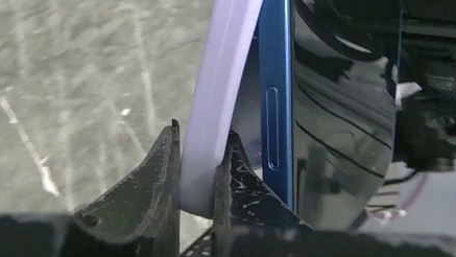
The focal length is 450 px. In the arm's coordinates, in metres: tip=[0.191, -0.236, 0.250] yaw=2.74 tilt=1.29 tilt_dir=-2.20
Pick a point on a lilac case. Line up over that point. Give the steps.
Lilac case: at (225, 42)
Going straight down, the gripper lands at: (204, 139)
Gap right in the picture ≈ -0.021 m (as if seen from straight overhead; perspective puts the point's pixel right of the landing spot)
Gap up in the picture ≈ 0.015 m
Picture right, in the arm's axes = (cos(yaw), sin(yaw)) = (cos(2.74), sin(2.74)) = (-0.920, 0.391)
Picture up, in the arm's axes = (-sin(yaw), cos(yaw)) = (-0.391, -0.920)
Move = gap right × picture right + gap up × picture up = -0.021 × (-0.920, 0.391) + 0.015 × (-0.391, -0.920) = (0.013, -0.022) m
New position = tip + move = (0.191, -0.236) + (0.013, -0.022) = (0.204, -0.258) m
Distance to move = √(0.013² + (-0.022)²) = 0.026 m
Lined up before moving (within 0.02 m)? 0.026 ≥ 0.02, so no
